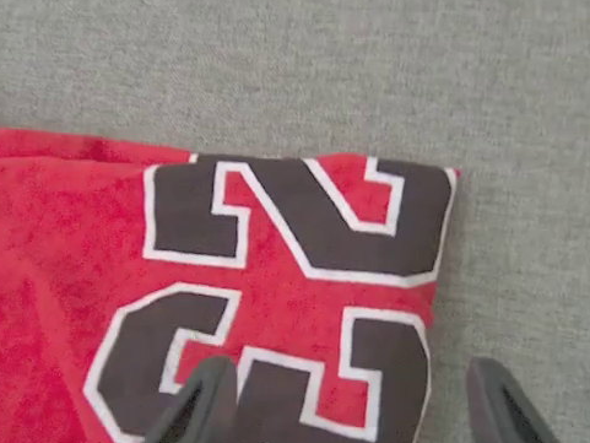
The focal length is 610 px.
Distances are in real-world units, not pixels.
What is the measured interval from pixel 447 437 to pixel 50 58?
0.175 metres

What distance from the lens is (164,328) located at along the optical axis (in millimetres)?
152

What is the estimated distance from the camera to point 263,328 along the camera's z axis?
14.6 centimetres

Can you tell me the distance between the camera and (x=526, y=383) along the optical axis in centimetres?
14.4

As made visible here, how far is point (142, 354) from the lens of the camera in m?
0.149

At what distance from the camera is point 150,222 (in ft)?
0.540

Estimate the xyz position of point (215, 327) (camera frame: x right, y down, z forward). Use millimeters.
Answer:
(-20, 26, 149)

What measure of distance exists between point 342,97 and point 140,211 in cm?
6.4

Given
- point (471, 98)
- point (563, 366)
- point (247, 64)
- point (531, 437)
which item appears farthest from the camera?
point (247, 64)

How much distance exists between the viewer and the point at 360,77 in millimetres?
177

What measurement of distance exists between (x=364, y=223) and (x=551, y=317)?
0.052 metres

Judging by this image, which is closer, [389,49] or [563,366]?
[563,366]

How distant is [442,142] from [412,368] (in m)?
0.063

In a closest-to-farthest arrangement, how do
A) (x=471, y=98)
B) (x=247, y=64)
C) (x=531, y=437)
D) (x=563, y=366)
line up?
(x=531, y=437), (x=563, y=366), (x=471, y=98), (x=247, y=64)

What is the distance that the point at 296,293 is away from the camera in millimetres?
147

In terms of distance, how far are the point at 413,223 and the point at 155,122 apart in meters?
0.092

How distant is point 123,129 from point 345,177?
0.082 metres

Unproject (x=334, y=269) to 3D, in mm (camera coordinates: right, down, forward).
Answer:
(9, 12, 146)

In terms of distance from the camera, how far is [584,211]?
0.148m

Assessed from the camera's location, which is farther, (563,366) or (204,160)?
(204,160)

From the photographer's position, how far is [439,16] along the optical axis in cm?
17.5

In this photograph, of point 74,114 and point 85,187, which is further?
point 74,114

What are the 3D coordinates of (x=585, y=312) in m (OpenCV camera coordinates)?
(0.072, 0.022, 0.142)
